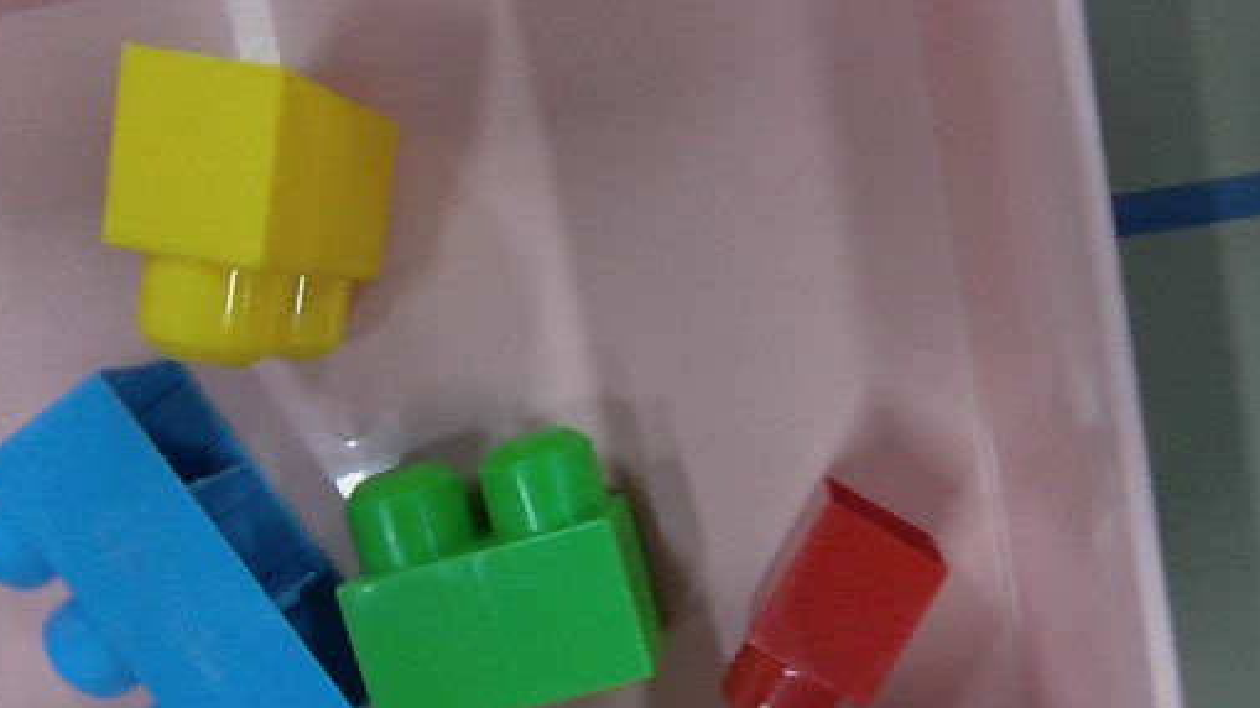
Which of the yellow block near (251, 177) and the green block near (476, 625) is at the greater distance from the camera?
The green block
